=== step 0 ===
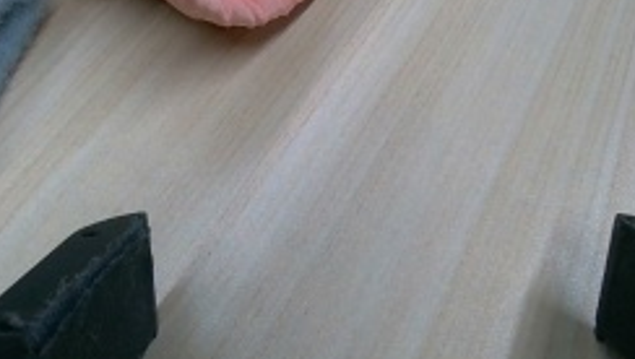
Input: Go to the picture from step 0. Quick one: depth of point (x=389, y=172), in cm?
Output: 12.0
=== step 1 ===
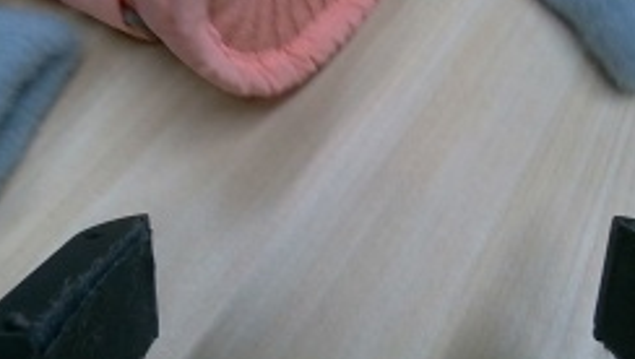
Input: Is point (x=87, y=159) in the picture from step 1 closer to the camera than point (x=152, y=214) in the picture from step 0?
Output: no
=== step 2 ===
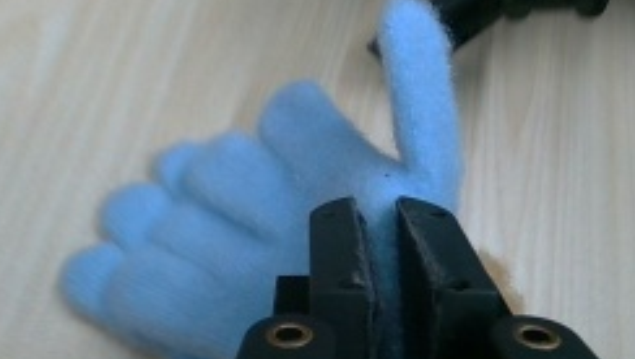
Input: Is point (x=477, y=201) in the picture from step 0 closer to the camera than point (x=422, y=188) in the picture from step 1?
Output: yes
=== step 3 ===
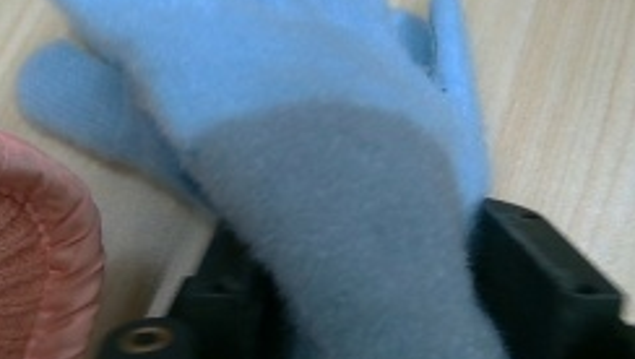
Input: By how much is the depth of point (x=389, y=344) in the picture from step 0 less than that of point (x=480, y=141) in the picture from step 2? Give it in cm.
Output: 9.9
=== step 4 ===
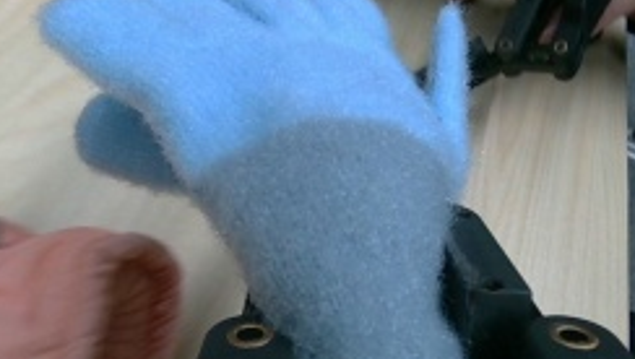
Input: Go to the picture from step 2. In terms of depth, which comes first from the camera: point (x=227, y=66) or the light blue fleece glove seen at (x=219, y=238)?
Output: light blue fleece glove seen at (x=219, y=238)
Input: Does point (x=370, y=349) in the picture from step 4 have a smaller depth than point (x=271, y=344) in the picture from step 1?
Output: yes
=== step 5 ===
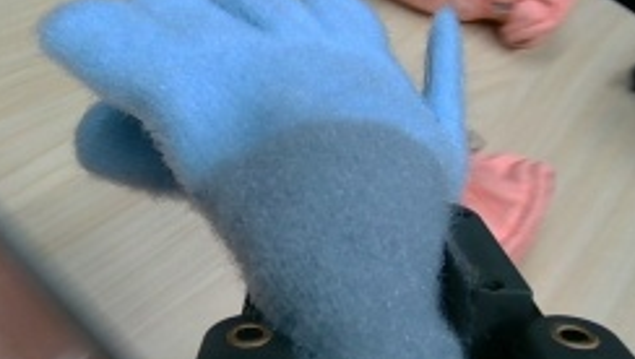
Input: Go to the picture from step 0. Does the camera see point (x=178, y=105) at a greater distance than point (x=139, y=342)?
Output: yes
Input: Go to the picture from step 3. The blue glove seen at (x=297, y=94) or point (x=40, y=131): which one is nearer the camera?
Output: blue glove seen at (x=297, y=94)
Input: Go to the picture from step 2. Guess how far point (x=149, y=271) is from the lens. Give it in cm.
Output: 14.3
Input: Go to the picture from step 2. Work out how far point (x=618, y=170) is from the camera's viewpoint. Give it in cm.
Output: 20.6
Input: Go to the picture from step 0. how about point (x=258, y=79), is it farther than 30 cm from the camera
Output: no
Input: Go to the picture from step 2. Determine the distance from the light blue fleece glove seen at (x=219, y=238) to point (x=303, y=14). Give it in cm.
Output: 10.3
